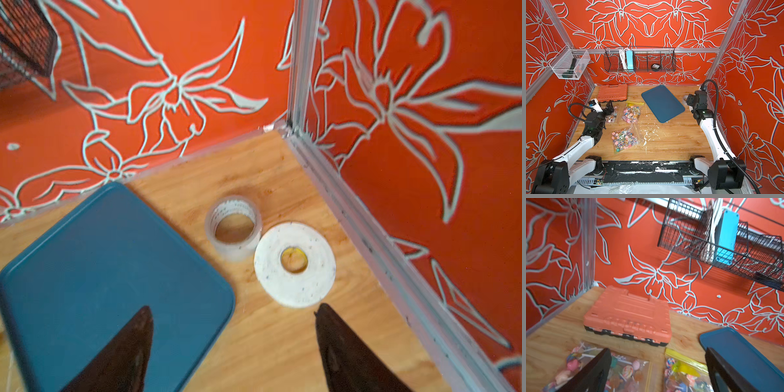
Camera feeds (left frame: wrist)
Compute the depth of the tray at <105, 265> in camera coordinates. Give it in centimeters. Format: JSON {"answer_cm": 36.0}
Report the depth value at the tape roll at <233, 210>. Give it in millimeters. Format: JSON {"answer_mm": 399}
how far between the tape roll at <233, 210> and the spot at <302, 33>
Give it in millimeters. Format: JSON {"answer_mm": 333}
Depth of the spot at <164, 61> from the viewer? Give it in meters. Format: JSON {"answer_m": 0.380}
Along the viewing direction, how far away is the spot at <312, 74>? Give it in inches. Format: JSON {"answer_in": 17.6}
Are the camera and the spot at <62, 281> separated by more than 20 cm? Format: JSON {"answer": true}
